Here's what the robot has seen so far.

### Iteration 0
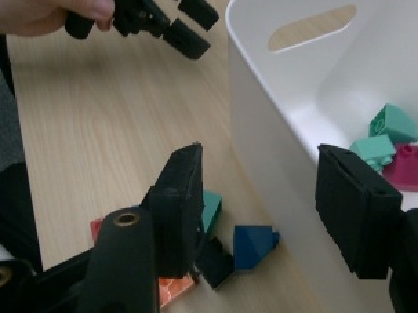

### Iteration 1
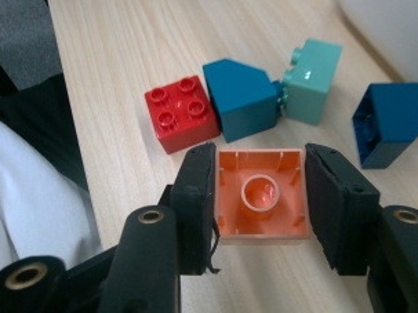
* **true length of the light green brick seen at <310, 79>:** 0.043 m
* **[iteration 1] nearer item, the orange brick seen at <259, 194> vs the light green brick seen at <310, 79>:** the orange brick
